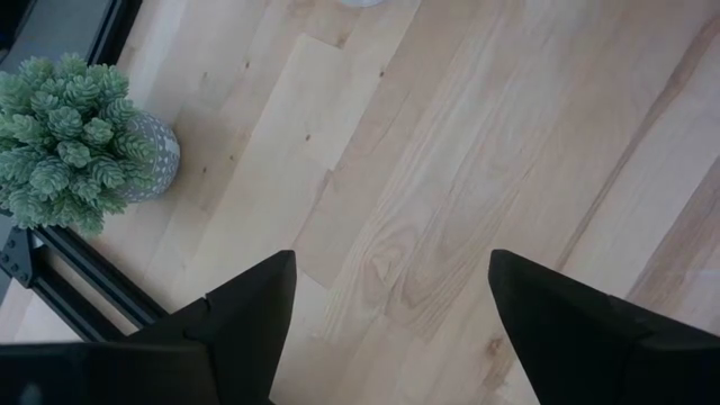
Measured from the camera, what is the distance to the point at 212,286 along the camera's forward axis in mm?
357

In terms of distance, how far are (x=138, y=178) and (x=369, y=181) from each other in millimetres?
194

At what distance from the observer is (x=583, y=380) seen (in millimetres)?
69

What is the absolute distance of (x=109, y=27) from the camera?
0.40m

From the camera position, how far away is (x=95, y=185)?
0.28m

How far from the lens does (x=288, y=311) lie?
0.10m

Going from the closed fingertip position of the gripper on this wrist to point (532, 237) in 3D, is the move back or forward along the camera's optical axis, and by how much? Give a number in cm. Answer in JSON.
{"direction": "forward", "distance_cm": 15.7}

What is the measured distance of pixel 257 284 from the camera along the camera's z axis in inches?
3.19

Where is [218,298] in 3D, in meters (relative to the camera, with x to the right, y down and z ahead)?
(-0.029, 0.019, 0.073)

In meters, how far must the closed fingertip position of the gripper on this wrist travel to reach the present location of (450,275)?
0.19

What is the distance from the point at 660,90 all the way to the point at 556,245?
4.93 inches

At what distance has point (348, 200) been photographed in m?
0.32

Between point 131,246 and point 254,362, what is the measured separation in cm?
39.4

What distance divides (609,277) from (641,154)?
87 mm

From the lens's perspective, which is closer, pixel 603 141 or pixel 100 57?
pixel 603 141

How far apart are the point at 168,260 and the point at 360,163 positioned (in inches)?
9.07

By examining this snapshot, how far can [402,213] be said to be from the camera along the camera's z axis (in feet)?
0.98

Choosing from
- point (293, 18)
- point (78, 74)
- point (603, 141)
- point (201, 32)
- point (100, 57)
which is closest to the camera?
point (603, 141)

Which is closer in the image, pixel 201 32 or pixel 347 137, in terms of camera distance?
pixel 347 137

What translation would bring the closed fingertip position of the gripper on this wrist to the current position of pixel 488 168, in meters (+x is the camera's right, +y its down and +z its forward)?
(0.086, -0.048, 0.169)

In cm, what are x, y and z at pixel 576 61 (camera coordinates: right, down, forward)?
(15.5, -10.5, 26.1)

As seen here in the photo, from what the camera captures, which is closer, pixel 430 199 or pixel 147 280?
pixel 430 199

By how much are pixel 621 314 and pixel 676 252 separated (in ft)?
0.77

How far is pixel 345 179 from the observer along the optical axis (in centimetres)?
31.6

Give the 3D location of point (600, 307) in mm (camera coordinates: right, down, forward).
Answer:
(45, 19, 69)

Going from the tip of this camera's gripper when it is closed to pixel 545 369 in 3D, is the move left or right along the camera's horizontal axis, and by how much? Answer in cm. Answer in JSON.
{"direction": "right", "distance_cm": 3.1}

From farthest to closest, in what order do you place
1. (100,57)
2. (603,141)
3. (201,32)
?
(100,57) → (201,32) → (603,141)
